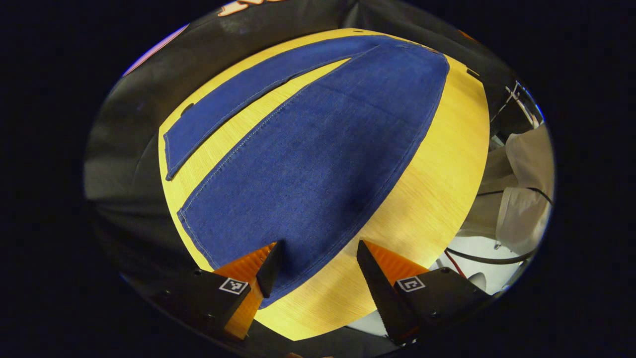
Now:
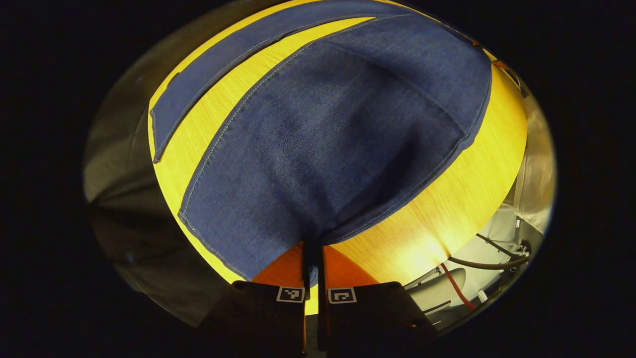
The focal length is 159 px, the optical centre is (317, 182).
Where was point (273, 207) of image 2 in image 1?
[289, 198]
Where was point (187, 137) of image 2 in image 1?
[207, 155]
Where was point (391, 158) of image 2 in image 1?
[374, 152]
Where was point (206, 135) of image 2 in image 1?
[229, 151]
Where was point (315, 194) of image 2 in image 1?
[324, 183]
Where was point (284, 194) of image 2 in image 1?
[298, 186]
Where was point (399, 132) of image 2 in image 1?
[375, 135]
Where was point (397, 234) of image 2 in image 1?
[398, 209]
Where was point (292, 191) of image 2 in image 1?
[305, 183]
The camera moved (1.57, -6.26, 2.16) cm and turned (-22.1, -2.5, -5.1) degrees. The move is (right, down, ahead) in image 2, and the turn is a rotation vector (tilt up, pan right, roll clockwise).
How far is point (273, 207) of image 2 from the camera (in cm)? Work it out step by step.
Match in image 1: (289, 198)
Lens distortion: small
With the camera's turn undone = (289, 198) rotated by (22.1, 2.5, 5.1) degrees = (297, 133)
Parallax in y = 133 - 207 = -74 px
Pixels from centre = 133 - 182 = -49 px
Depth = (focal length * move down - pixels from centre * move ahead) / parallax = (159 * (-6.26) - (-49) * 2.16) / (-74) = (-995.34 - (-105.84)) / (-74) = -889.5 / (-74) = 12.0 cm
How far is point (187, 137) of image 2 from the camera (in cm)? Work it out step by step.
Match in image 1: (207, 155)
Lens distortion: too large to triangulate
Depth: about 13.6 cm
